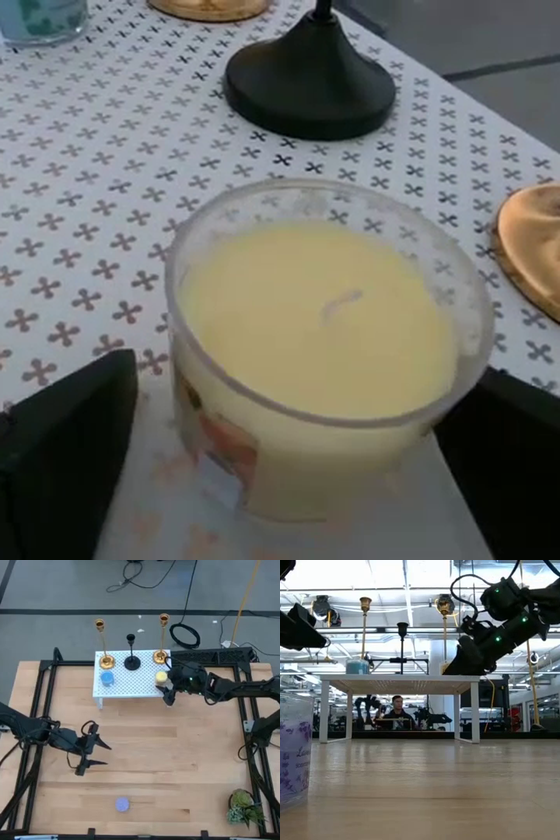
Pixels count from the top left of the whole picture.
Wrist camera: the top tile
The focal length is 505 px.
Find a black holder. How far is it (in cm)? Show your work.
Position in the image: (310, 90)
Opposite edges: (261, 127), (357, 51)
Span in the image = √((357 - 261)² + (127 - 51)²) = 122 px
Actual span ≈ 4.7 cm
Depth = focal length × actual span / span in the image = 505 × 4.7 / 122 = 19.5 cm
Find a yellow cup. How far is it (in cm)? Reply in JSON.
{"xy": [318, 357], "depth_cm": 7.6}
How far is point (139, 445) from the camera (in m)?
0.102
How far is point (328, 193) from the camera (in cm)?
9.6
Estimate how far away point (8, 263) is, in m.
0.132
